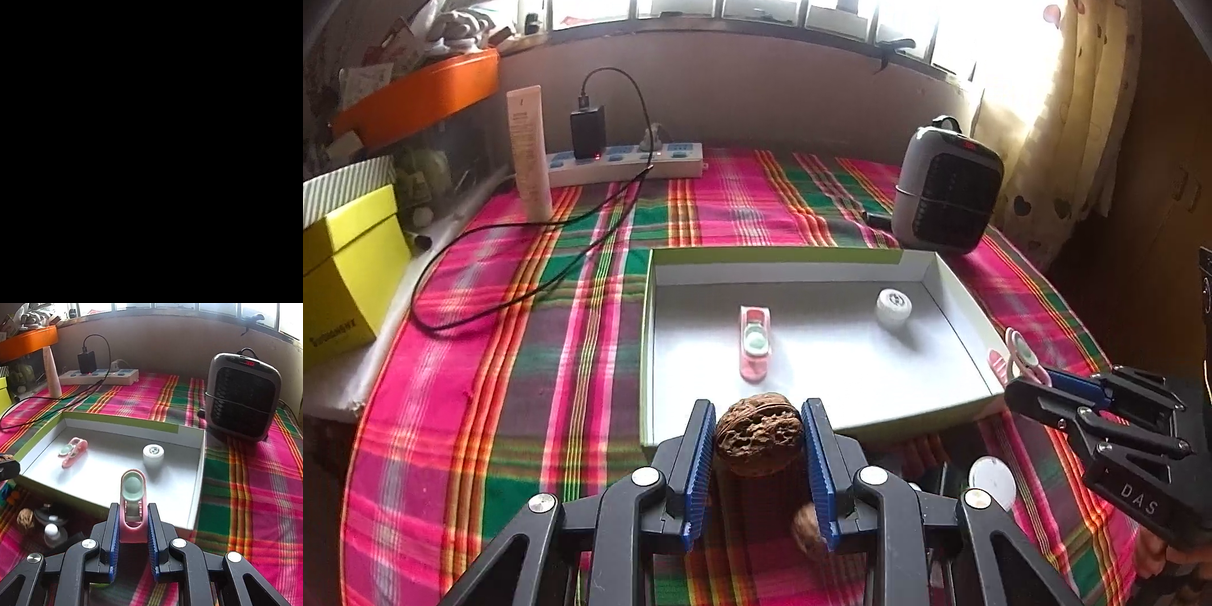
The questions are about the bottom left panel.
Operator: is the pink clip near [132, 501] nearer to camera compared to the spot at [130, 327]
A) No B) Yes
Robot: B) Yes
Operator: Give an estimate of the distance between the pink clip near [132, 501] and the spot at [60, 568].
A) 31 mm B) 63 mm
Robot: B) 63 mm
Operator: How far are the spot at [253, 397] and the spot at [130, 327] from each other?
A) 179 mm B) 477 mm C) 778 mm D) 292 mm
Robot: B) 477 mm
